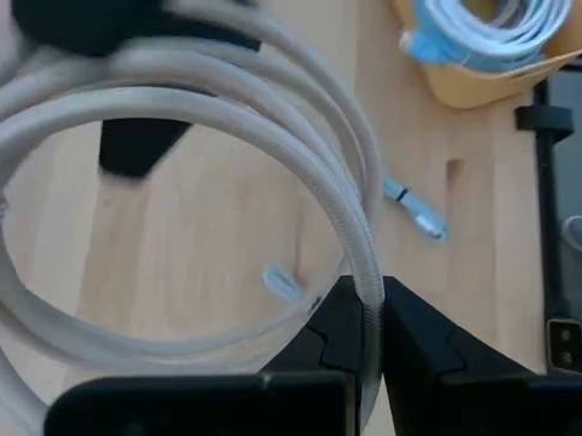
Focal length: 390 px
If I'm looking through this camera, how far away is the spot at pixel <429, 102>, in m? 0.39 meters
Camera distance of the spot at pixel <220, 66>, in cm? 9 centimeters
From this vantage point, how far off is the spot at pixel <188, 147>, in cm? 39 centimeters
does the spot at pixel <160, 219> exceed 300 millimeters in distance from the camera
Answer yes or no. Yes
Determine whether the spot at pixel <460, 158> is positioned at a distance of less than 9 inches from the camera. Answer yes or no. No
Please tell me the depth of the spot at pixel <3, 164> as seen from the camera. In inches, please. 4 inches
